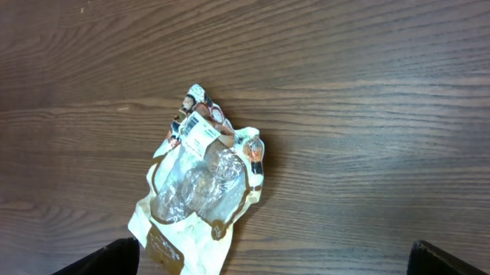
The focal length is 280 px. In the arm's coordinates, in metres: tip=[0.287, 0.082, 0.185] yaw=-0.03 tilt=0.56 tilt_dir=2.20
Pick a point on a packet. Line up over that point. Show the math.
Packet: pixel (205, 175)
Where the gripper would land: (342, 190)
Offset right in the picture ≈ -0.140 m
Offset up in the picture ≈ 0.013 m
Picture right, in the arm's axes = (cos(yaw), sin(yaw)) = (cos(-0.03), sin(-0.03)) = (1.000, -0.030)
Picture up, in the arm's axes = (-sin(yaw), cos(yaw)) = (0.030, 1.000)
Move = offset right × picture right + offset up × picture up = -0.140 × (1.000, -0.030) + 0.013 × (0.030, 1.000) = (-0.140, 0.017) m
Target = tip + move = (0.287, 0.082) + (-0.140, 0.017) = (0.147, 0.099) m
Length of the move = √((-0.140)² + 0.017²) = 0.141 m
Already lined up (within 0.02 m)? 0.141 ≥ 0.02, so no
